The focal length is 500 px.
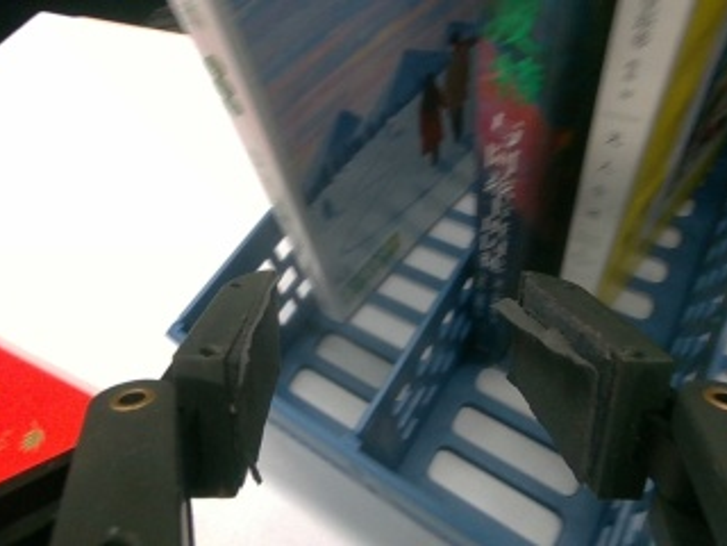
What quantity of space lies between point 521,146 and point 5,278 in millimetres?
358

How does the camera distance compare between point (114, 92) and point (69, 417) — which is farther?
point (114, 92)

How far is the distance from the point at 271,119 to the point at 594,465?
0.131 m

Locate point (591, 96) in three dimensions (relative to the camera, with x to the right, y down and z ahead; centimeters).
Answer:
(6.1, -4.7, 13.2)

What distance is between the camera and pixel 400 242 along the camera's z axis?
0.275 meters

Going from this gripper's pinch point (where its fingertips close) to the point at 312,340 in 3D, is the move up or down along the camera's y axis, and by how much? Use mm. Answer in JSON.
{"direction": "down", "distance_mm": 30}

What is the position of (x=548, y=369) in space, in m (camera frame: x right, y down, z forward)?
(0.032, 0.016, 0.085)

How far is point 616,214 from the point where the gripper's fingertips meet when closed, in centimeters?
8.8

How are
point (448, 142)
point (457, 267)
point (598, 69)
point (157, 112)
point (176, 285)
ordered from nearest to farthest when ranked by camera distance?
point (598, 69) → point (457, 267) → point (448, 142) → point (176, 285) → point (157, 112)

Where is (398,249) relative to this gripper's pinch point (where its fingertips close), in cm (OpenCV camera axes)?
(1.3, -2.0, 16.4)

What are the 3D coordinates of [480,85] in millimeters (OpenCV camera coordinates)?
(28, -45, 120)

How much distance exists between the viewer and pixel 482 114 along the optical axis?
0.126 meters

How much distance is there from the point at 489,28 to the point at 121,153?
14.17 inches

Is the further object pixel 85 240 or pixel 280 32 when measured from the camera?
pixel 85 240

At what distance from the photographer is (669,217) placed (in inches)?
9.93

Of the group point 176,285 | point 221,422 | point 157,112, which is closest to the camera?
point 221,422

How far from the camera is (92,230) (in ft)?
1.137

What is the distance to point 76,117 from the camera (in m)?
0.425

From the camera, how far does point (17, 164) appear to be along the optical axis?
403mm

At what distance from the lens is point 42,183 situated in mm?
385

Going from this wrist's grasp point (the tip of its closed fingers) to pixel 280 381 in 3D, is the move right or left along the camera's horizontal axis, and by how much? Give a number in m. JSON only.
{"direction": "left", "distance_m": 0.050}

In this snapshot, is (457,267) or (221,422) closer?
(221,422)

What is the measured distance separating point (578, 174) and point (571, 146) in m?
0.011

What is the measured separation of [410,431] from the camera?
0.212 metres

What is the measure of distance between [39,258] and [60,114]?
16.5cm

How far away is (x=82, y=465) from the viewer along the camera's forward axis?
0.054 m

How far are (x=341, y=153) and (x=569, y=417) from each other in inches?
5.57
